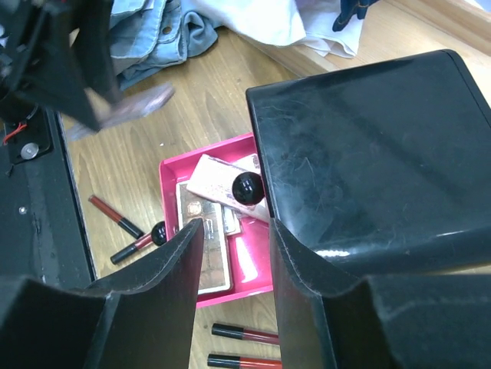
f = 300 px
Along the line the hand is pointing, how far ahead of the fingertips does the pink drawer located at x=248, y=246 lie?
A: 18.0cm B: 8.2cm C: 3.7cm
B: 8.2cm
Camera view: the cloth located at x=156, y=34 left or right of the gripper?
A: right B: left
B: left
if the hand moves 70cm straight ahead, does it still fall short of the cloth located at x=156, y=34
A: Yes B: No
B: No
Sideways adjustment for the pink drawer located at x=248, y=246?
0.7cm right
What distance along the pointing axis separates the jaws from the shiny black knob located at x=248, y=190?
A: 2.1cm B: 8.4cm C: 5.3cm D: 3.4cm
B: 8.4cm
To get my fingers lined up with the shiny black knob located at x=248, y=190, which way and how far do I move sideways?
0.7cm right
